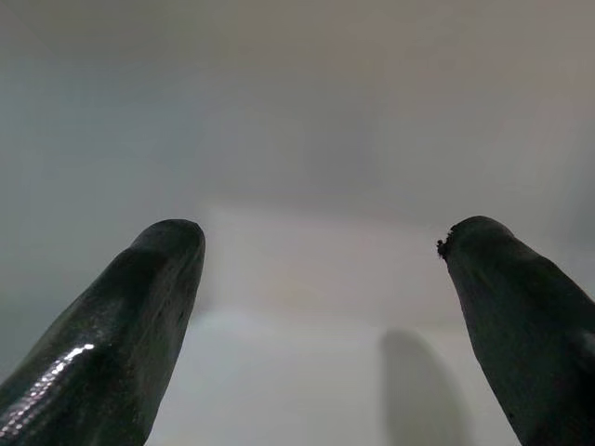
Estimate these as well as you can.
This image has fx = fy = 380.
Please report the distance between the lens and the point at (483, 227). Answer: roughly 9 cm
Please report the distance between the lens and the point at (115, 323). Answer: roughly 6 cm
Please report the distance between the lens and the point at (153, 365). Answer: roughly 7 cm
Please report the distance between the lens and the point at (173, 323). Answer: roughly 8 cm
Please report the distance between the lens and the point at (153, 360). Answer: roughly 7 cm
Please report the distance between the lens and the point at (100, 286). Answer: roughly 6 cm
